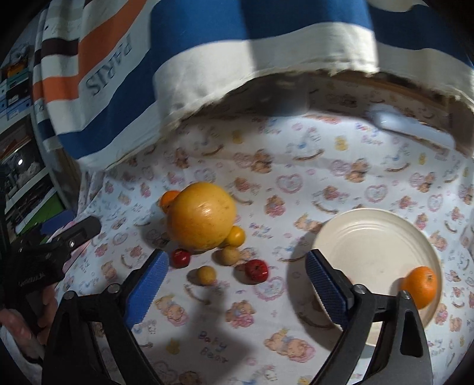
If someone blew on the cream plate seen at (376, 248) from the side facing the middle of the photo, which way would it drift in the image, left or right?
right
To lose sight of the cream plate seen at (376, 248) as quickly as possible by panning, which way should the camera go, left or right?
left
